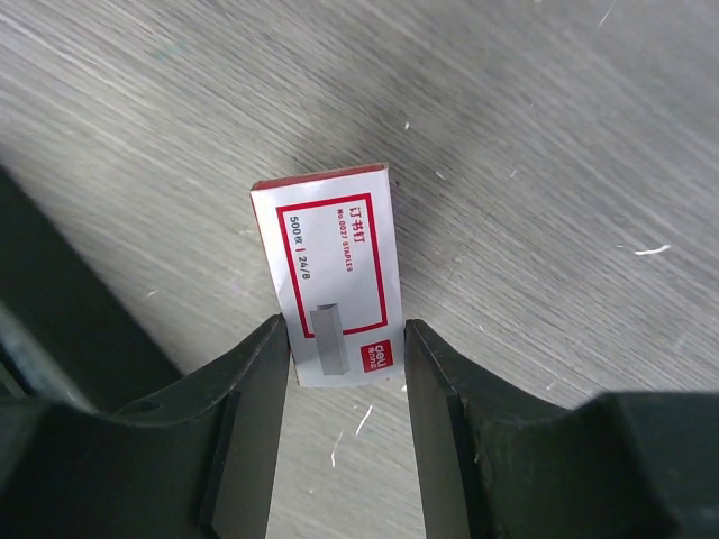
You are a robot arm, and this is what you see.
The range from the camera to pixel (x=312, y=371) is 145 mm.
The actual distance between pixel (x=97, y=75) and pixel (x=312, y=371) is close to 126 mm.
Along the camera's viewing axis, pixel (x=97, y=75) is 152 mm out.
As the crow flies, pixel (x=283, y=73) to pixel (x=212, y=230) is 63 mm.
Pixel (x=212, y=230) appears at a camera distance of 170 mm.
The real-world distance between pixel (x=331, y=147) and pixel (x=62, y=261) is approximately 110 mm.
